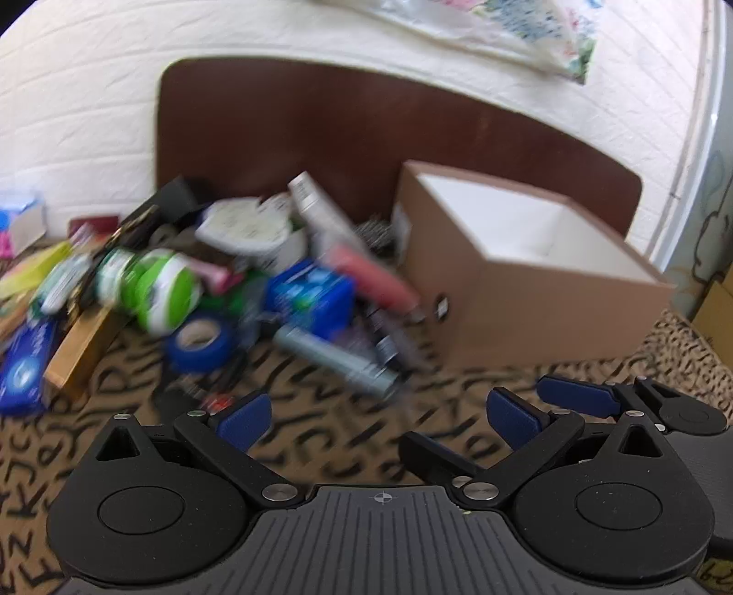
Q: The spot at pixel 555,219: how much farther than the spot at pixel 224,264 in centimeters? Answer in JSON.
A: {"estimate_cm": 24.5}
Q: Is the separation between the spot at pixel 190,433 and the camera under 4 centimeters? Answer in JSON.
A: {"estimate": false}
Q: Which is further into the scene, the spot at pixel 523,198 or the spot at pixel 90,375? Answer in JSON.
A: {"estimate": "spot at pixel 523,198"}
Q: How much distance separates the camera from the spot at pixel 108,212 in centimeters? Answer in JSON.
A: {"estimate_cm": 38.9}
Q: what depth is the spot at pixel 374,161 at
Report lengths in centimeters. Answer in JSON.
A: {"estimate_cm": 43.6}
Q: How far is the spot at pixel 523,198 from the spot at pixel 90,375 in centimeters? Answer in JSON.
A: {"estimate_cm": 59.5}
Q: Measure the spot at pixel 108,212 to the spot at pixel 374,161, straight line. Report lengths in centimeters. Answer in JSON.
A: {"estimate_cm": 41.7}
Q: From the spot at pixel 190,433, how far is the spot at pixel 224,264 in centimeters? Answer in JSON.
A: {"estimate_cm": 22.6}
